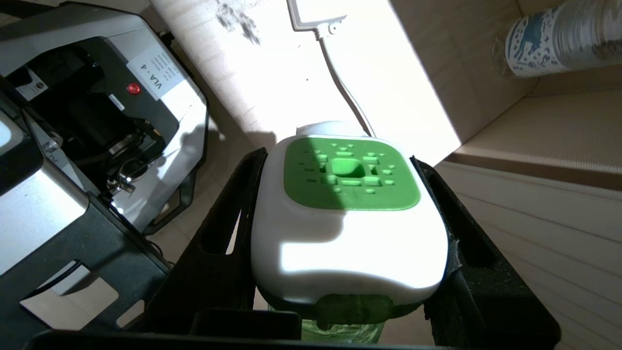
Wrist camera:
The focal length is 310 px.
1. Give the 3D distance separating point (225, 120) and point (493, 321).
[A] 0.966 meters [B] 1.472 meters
A
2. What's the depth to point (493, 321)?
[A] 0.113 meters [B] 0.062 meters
B
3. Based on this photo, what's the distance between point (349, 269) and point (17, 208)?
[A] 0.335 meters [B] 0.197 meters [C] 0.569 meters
A
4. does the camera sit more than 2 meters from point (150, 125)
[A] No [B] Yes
A
